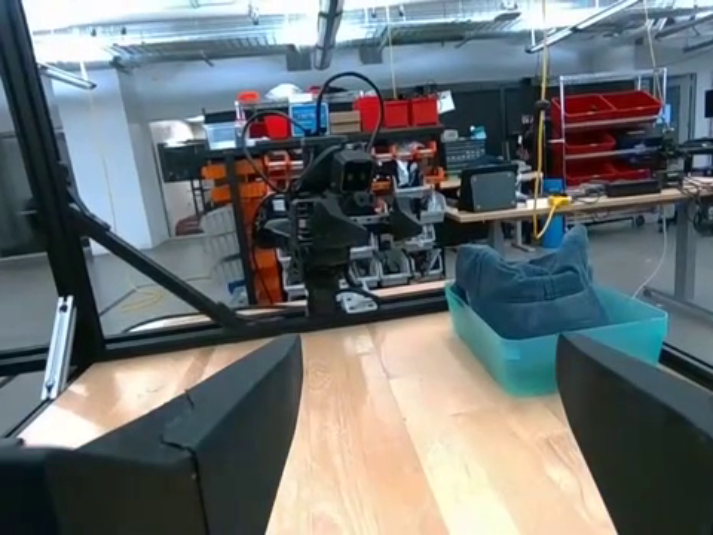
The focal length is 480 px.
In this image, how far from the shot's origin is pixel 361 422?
19.24 inches

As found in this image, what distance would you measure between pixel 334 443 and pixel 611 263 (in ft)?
12.735

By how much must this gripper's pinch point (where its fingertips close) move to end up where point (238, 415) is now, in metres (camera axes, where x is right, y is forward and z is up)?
(-0.033, -0.036, -0.003)

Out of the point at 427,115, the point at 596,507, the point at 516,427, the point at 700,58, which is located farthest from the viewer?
the point at 700,58

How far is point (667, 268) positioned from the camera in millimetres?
3447

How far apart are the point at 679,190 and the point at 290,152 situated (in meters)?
2.035

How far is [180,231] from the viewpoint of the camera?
17.905ft

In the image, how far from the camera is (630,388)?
0.075 meters

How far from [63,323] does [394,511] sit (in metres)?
0.564

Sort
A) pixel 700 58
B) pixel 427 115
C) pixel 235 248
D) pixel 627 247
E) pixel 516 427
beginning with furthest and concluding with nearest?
pixel 700 58 > pixel 627 247 > pixel 235 248 > pixel 427 115 > pixel 516 427

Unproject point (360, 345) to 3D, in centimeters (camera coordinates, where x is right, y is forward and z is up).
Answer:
(0.6, 69.1, -11.2)

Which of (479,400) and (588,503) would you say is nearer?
(588,503)

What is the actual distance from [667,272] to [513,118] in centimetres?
231.0

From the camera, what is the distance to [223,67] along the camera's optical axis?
17.057ft

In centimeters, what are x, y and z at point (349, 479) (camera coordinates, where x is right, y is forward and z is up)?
(-0.5, 40.2, -17.8)

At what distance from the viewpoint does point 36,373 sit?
2.425 feet

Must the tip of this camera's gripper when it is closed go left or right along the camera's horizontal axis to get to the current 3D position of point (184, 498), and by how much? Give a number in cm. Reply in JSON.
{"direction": "left", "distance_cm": 3.6}

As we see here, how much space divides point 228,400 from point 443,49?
566.0cm

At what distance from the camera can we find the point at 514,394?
1.621 feet

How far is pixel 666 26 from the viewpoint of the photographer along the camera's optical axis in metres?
4.936

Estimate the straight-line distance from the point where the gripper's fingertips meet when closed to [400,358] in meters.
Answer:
0.531

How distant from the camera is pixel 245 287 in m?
2.956

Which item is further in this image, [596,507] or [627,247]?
[627,247]

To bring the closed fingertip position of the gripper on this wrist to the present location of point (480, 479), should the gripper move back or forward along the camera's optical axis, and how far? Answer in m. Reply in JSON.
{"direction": "forward", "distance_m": 0.272}

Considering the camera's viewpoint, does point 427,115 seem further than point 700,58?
No

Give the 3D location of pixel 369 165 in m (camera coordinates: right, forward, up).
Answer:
(0.017, 0.626, 0.132)

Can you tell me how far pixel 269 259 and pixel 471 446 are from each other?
248.7cm
